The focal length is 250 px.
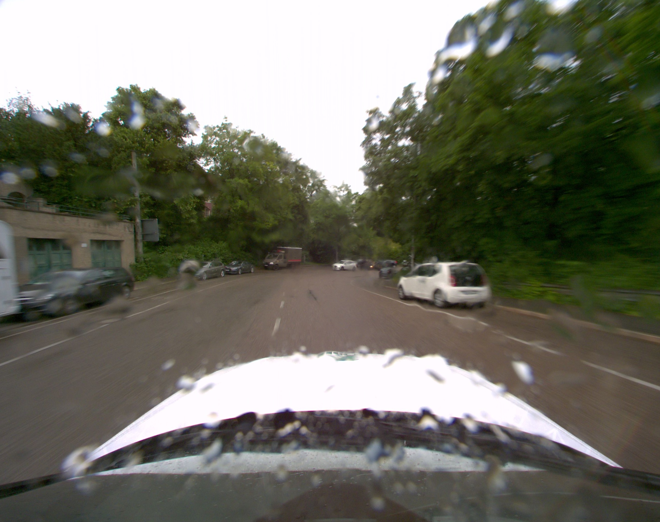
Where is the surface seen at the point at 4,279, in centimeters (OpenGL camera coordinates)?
(-791, -46, -592)

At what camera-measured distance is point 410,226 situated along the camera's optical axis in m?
16.1

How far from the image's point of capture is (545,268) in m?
9.43

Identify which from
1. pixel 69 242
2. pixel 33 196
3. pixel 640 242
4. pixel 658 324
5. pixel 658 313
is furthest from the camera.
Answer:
pixel 33 196

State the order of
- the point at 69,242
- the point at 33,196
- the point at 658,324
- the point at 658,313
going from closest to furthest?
the point at 658,324, the point at 658,313, the point at 69,242, the point at 33,196

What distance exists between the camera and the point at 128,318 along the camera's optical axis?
285 inches

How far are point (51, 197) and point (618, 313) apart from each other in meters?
30.2

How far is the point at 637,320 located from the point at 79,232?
74.6 feet

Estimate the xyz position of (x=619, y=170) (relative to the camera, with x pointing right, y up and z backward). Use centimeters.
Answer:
(899, 277, -780)

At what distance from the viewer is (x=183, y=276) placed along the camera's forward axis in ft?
59.9

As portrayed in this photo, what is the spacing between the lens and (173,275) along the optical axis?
2109 cm

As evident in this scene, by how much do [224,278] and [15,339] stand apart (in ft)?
45.7

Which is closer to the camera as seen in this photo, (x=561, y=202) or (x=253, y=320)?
(x=253, y=320)

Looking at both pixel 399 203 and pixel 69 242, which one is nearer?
pixel 69 242

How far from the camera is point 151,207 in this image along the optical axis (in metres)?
22.3

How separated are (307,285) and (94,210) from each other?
1654 centimetres

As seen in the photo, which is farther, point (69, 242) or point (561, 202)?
point (69, 242)

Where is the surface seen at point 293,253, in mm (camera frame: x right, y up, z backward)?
(-5800, 868, -34820)

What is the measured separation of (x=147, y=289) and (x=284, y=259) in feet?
64.0

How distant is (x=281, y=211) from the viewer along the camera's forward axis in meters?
32.1

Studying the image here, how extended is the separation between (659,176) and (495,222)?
4.91m

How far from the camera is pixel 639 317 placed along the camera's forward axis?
516cm

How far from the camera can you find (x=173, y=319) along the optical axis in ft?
22.8
